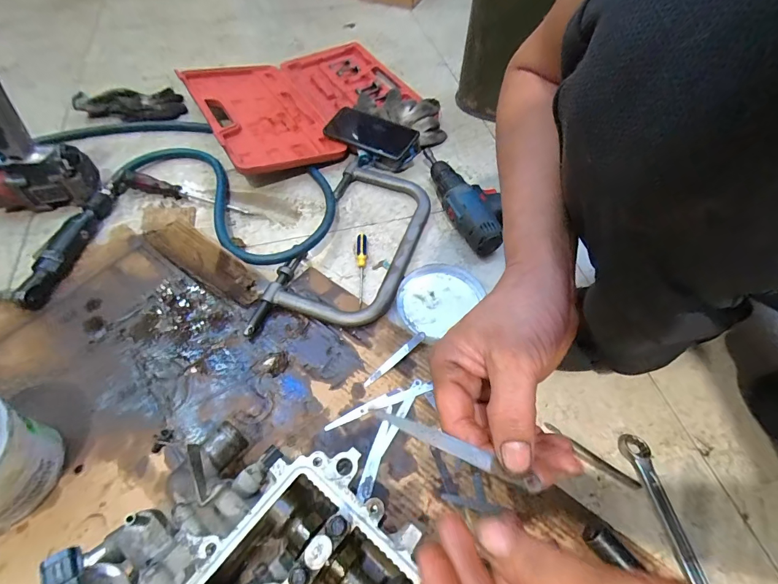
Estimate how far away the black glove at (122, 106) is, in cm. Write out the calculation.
Opposite edges: (72, 106), (185, 104)
Physical span across the line of sight ≈ 21.9 cm
Apparent span = √((185 - 72)² + (106 - 104)²) = 113 px
Focal length ≈ 380 px
Distance from the camera = focal length · physical span / apparent span = 380 · 21.9 / 113 = 73.6 cm
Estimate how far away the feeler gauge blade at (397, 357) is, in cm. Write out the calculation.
Opposite edges: (363, 387), (423, 333)
Physical span across the line of sight ≈ 10.0 cm
Apparent span = √((423 - 363)² + (387 - 333)²) = 81 px
Distance from the camera = focal length · physical span / apparent span = 380 · 10.0 / 81 = 46.9 cm
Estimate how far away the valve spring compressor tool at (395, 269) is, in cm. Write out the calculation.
Opposite edges: (367, 164), (251, 338)
Physical span across the line of sight ≈ 31.2 cm
Apparent span = √((367 - 251)² + (338 - 164)²) = 209 px
Distance from the camera = focal length · physical span / apparent span = 380 · 31.2 / 209 = 56.7 cm
